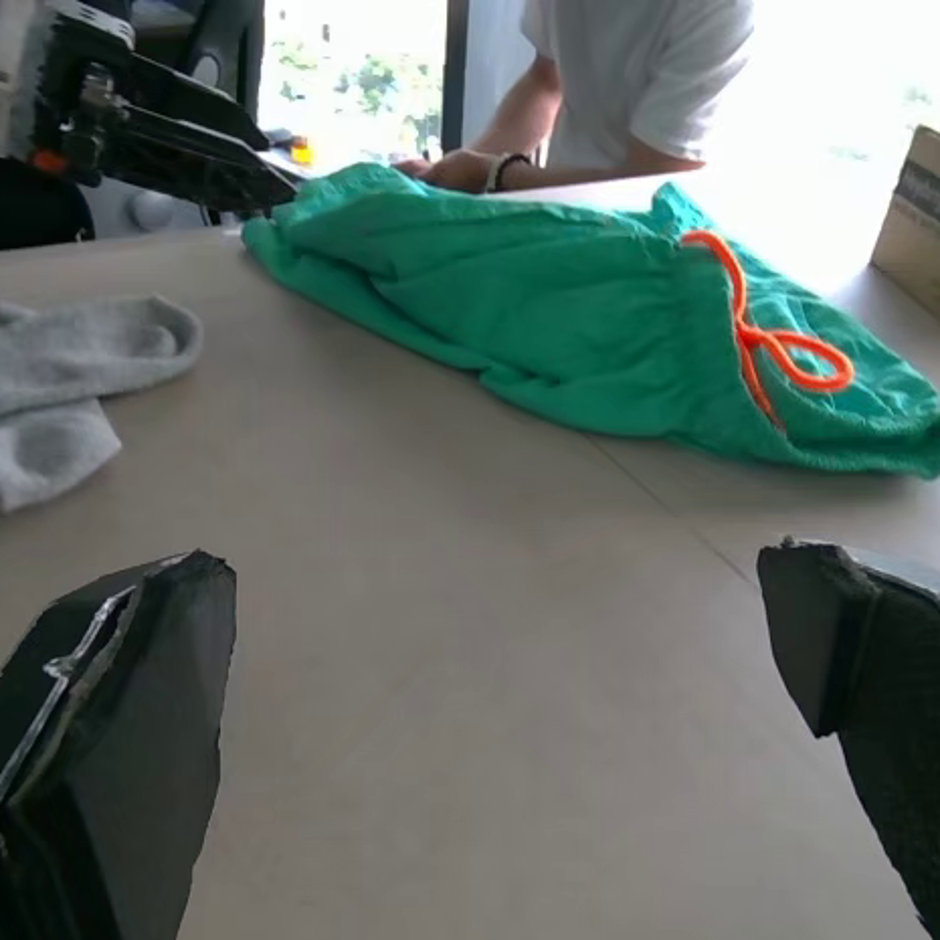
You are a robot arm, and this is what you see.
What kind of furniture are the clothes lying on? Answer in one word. Table
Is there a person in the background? Yes, someone in a white shirt is in the background.
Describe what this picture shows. Between two dark gripper fingers, a pale tabletop holds a green garment with an orange drawstring and a grey piece of fabric, with another robot gripper at the green garment and a person in a white shirt behind.
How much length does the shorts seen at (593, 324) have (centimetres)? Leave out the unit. 38.1
